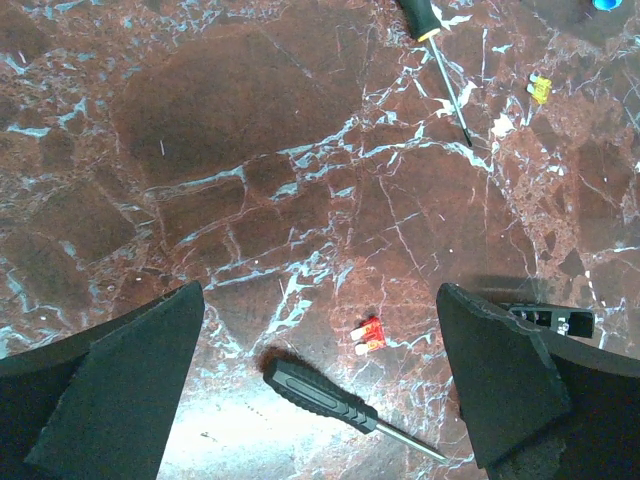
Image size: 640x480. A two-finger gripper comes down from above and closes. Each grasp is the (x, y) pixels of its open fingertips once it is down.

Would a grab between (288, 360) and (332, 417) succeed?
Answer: No

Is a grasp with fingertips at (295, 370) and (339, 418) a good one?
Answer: No

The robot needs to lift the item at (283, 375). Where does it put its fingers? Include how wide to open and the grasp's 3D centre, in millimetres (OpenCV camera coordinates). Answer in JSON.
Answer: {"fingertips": [[298, 429], [336, 362]], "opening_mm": 42, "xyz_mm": [-2, 87, 221]}

